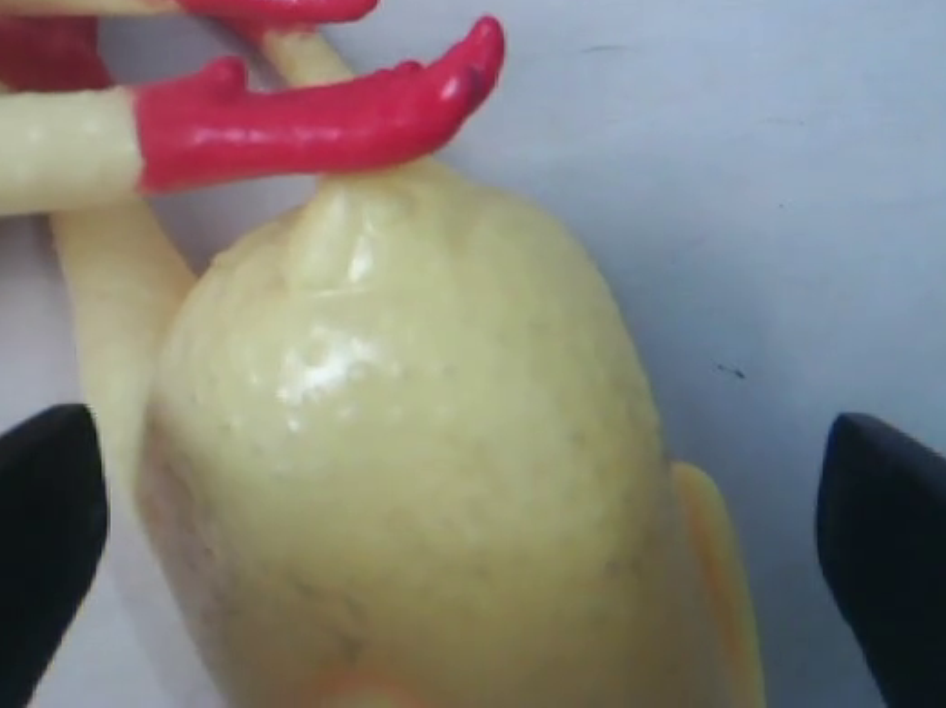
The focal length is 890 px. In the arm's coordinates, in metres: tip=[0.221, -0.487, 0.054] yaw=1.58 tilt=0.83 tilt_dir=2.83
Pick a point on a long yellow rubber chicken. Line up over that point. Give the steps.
Long yellow rubber chicken: at (381, 431)
Going straight down, the gripper lands at: (470, 470)
Error right in the picture ≈ -0.013 m
Error up in the picture ≈ 0.004 m
Picture right, in the arm's axes = (cos(yaw), sin(yaw)) = (cos(1.58), sin(1.58)) = (-0.009, 1.000)
Picture up, in the arm's axes = (-sin(yaw), cos(yaw)) = (-1.000, -0.009)
Move = error right × picture right + error up × picture up = -0.013 × (-0.009, 1.000) + 0.004 × (-1.000, -0.009) = (-0.004, -0.013) m
New position = tip + move = (0.221, -0.487) + (-0.004, -0.013) = (0.217, -0.500) m
Distance to move = √((-0.004)² + (-0.013)²) = 0.014 m
Lined up already (within 0.02 m)? 0.014 < 0.02, so yes
